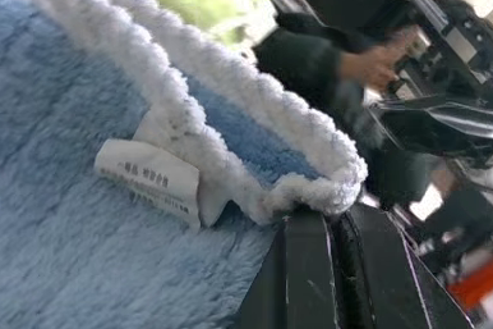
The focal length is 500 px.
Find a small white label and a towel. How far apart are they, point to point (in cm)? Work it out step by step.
Small white label: at (150, 170), depth ≈ 10.0 cm
Towel: at (54, 316), depth ≈ 9.2 cm
Gap in the image plane ≈ 3.1 cm
Depth gap = 10.0 − 9.2 = 0.8 cm
Total distance = √(gap in the image plane² + depth gap²) = √(3.1² + 0.8²) = 3.2 cm
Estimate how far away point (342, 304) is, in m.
0.07
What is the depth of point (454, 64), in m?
0.25
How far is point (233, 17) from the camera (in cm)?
50.2
